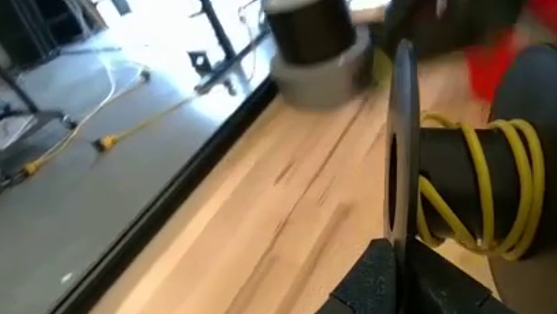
<question>Where along the depth axis is point (249, 285), counting from the camera? Report lengths in cm. Reply in plain English.</question>
<answer>Along the camera's viewing axis, point (249, 285) is 37.4cm out.</answer>
<question>How far would I have to move to get from point (277, 231) to point (439, 189) in a straight line? Report lengths in cm. Reply in plain English.</question>
<answer>The Euclidean distance from point (277, 231) to point (439, 189) measures 30.9cm.</answer>
<question>How far off is point (363, 139) from whoever took this picture? Report lengths in cm. Reply in plain English.</question>
<answer>In camera coordinates, point (363, 139) has a depth of 47.7cm.</answer>
<question>If I'm looking through this camera, how far away is point (277, 231)? Report lengths in cm. Reply in plain English.</question>
<answer>From the viewpoint of this photo, point (277, 231) is 41.5cm away.</answer>
<question>Which is closest to the camera between point (463, 262) and point (531, 291)? Reply in plain English.</question>
<answer>Of point (463, 262) and point (531, 291), the lower depth value goes to point (531, 291).</answer>
<question>Between point (439, 189) and point (208, 80), which is further from where the shot was taken? Reply in plain English.</question>
<answer>Of point (208, 80) and point (439, 189), the one sitting further away is point (208, 80).</answer>
